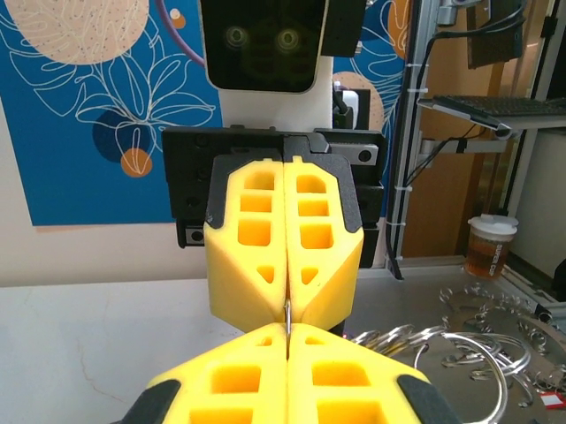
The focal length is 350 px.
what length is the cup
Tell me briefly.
About 14.5cm.
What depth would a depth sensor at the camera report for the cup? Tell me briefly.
Maybe 74.7cm.
